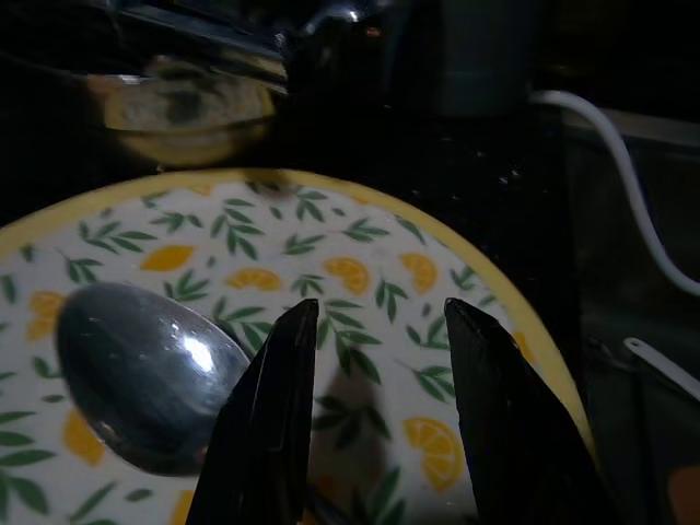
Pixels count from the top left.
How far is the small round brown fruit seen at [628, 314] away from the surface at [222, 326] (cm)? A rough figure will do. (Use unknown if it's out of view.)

unknown

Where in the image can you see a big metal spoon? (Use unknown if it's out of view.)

[149, 371]

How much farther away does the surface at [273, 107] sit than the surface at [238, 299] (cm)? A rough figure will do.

4

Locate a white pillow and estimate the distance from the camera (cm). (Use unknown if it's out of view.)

unknown

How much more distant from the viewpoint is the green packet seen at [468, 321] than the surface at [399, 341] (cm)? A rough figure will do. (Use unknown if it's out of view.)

unknown

